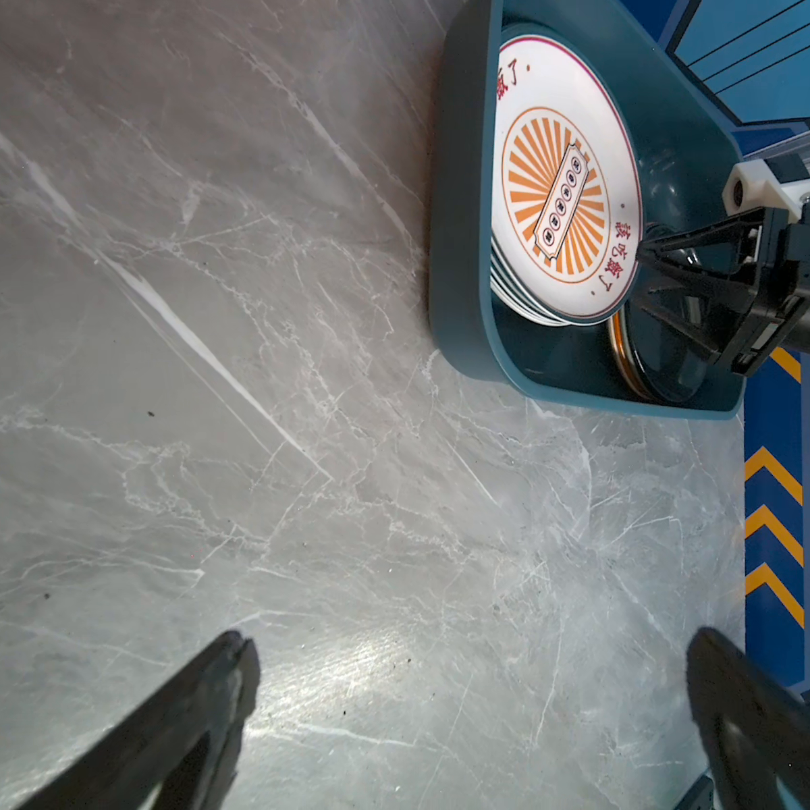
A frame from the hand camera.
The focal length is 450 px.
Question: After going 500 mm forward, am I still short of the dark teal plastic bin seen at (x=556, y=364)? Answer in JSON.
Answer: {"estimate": false}

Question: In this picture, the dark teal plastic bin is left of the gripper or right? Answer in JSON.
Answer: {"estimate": "right"}

